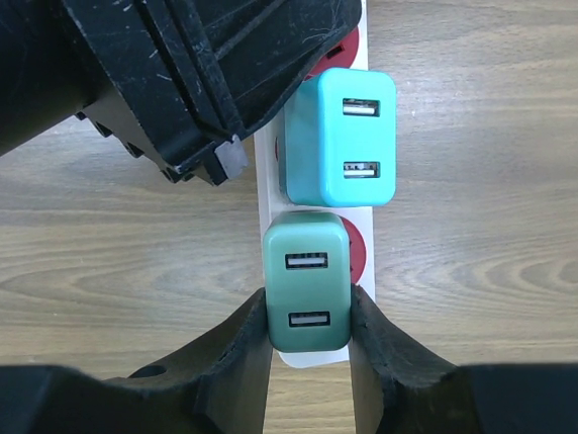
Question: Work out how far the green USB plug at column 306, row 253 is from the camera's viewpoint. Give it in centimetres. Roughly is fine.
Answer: It's roughly 12 centimetres from the lens.

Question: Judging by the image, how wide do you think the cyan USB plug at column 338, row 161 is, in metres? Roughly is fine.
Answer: I'd say 0.04 metres.

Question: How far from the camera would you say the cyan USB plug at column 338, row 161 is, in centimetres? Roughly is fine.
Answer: Estimated at 12 centimetres.

